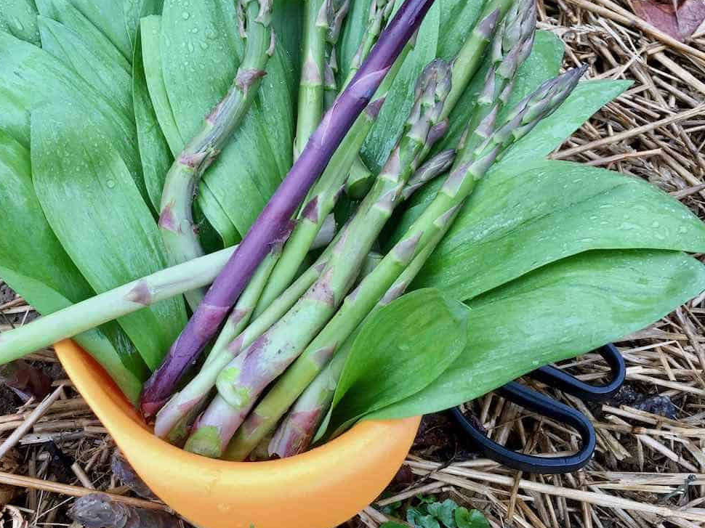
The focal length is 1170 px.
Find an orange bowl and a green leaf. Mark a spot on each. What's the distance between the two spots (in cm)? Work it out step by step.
Orange bowl: at (248, 484), depth ~ 37.7 cm
Green leaf: at (11, 226), depth ~ 40.9 cm
Gap across the image ~ 11.8 cm
Depth gap = 40.9 - 37.7 = 3.2 cm
Straight-line distance = sqrt(gap across the image**2 + depth gap**2) = sqrt(11.8**2 + 3.2**2) = 12.2 cm
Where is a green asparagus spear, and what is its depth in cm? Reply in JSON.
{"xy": [241, 88], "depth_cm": 42.1}
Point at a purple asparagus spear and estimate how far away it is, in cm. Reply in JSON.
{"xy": [350, 103], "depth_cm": 41.2}
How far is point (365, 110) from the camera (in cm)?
41.7
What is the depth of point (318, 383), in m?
0.40
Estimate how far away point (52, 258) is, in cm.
41.7
